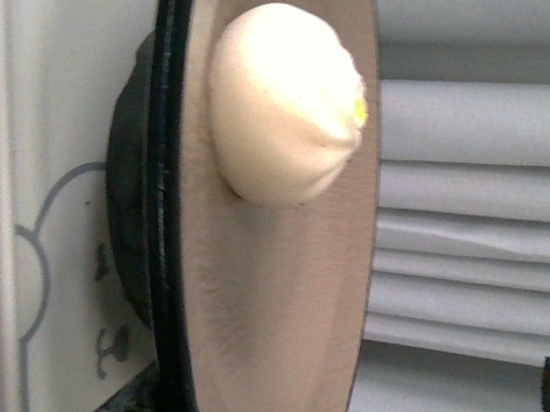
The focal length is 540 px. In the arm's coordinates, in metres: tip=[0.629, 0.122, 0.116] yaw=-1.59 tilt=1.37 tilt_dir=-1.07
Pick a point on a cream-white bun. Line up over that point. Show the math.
Cream-white bun: pixel (289, 112)
Spot straight below the gripper: (18, 347)
Offset right in the image ≈ 0.033 m
Offset up in the image ≈ 0.058 m
Image right, in the arm's axes = (cos(yaw), sin(yaw)) = (cos(-1.59), sin(-1.59)) = (-0.019, -1.000)
Image up, in the arm's axes = (-sin(yaw), cos(yaw)) = (1.000, -0.019)
Move = offset right · image right + offset up · image up = 0.033 · (-0.019, -1.000) + 0.058 · (1.000, -0.019) = (0.057, -0.034) m
Target = tip + move = (0.629, 0.122) + (0.057, -0.034) = (0.686, 0.088) m
Length of the move = √(0.057² + (-0.034)²) = 0.066 m
Lined up already (within 0.02 m)? 0.066 ≥ 0.02, so no
